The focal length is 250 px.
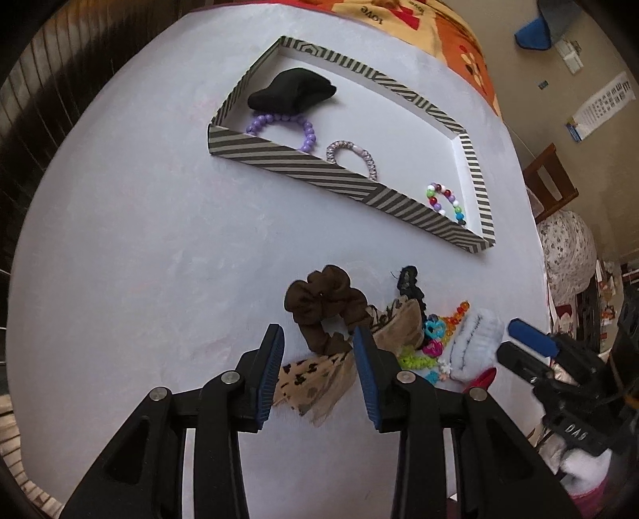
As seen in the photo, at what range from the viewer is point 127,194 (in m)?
0.146

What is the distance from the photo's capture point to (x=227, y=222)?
173 mm

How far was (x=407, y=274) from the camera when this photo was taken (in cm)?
20.2

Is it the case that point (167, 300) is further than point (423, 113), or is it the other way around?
point (423, 113)

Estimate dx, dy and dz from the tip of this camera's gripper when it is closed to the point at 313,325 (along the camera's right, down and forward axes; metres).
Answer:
(-0.004, 0.005, 0.033)

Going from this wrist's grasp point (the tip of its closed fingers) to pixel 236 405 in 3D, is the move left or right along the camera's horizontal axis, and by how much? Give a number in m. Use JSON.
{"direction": "left", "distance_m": 0.027}

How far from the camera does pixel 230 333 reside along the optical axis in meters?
0.156

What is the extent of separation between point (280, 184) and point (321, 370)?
0.149m

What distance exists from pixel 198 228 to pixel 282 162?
0.276 ft

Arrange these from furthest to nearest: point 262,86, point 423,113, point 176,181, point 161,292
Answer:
1. point 423,113
2. point 262,86
3. point 176,181
4. point 161,292

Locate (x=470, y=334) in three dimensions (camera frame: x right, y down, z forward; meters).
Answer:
(0.156, 0.069, 0.213)

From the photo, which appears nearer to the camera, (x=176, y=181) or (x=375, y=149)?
(x=176, y=181)

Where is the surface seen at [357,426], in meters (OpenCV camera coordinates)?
(0.031, 0.131, 0.170)

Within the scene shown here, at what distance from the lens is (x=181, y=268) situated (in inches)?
6.03

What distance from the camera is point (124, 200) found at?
0.144 meters

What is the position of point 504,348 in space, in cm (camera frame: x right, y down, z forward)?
(13.4, 5.8, 13.4)

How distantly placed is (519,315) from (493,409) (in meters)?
0.388

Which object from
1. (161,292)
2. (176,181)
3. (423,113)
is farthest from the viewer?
(423,113)

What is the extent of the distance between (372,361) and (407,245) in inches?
6.72

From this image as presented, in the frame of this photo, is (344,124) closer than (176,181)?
No

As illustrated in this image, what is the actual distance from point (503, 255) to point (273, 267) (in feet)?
1.201

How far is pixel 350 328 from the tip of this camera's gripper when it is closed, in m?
0.044

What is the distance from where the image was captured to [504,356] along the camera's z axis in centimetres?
13.3

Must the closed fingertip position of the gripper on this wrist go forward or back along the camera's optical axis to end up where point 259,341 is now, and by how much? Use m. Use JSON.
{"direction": "forward", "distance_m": 0.031}

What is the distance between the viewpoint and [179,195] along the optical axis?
0.163 metres

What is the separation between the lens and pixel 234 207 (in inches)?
7.00

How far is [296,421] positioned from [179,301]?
120 millimetres
